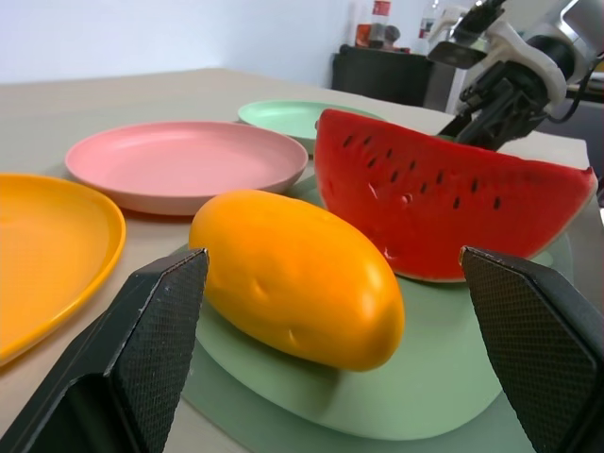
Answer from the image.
the yellow plate at 59,216 camera distance = 23.4 cm
the mango width, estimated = 5.8 cm
depth to the mango = 12.5 cm
